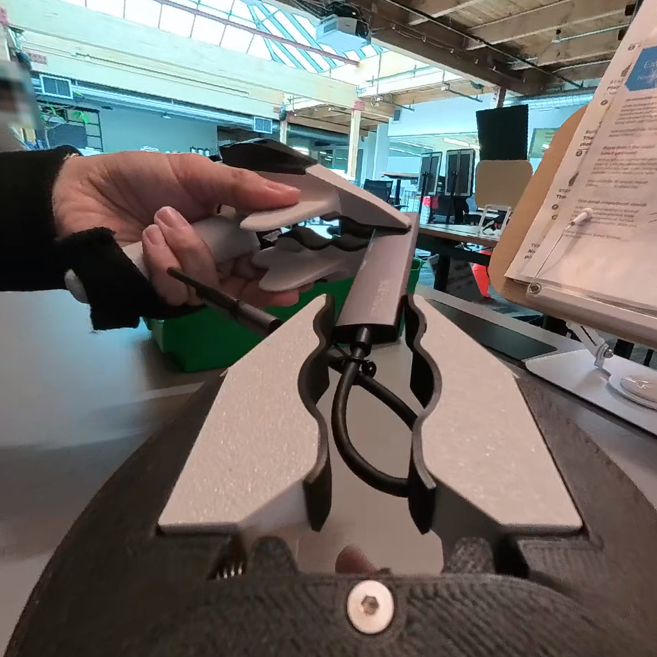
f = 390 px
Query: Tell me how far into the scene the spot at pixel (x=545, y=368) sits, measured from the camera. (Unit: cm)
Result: 43.1 cm
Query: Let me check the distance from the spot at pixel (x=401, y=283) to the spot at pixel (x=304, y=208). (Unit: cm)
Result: 8.1 cm
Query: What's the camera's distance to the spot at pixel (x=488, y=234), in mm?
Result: 2197 mm
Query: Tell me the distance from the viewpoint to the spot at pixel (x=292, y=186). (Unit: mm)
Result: 212 mm
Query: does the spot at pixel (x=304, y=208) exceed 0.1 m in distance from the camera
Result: yes
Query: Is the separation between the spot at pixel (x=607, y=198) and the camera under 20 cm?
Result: no
